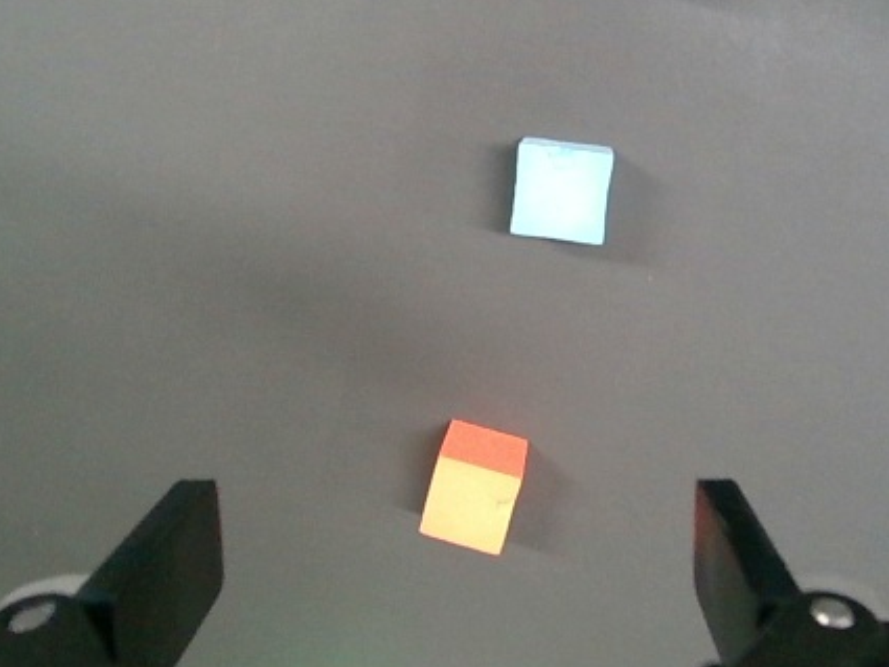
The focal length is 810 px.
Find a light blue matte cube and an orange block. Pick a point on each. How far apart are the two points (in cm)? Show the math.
Light blue matte cube: pixel (561, 189), depth ≈ 53.6 cm
Orange block: pixel (482, 461), depth ≈ 56.9 cm
Difference across the image ≈ 19.7 cm
Depth difference = 56.9 - 53.6 = 3.3 cm
Distance = √(difference across the image² + depth difference²) = √(19.7² + 3.3²) = 20.0 cm
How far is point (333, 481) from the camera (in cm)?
63.7
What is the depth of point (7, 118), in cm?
61.3
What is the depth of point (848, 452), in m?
0.59
